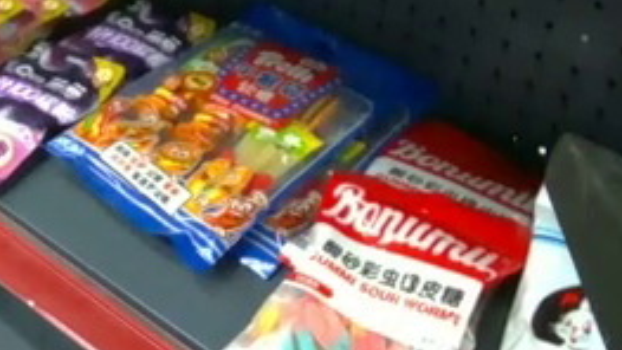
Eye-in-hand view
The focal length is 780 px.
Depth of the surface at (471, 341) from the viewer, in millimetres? 451 mm
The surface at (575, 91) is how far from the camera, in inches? 22 in
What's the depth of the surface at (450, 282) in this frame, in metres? 0.45 m
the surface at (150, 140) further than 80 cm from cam No
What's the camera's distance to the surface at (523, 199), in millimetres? 547 mm
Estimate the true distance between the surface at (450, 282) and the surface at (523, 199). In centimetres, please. 13 cm
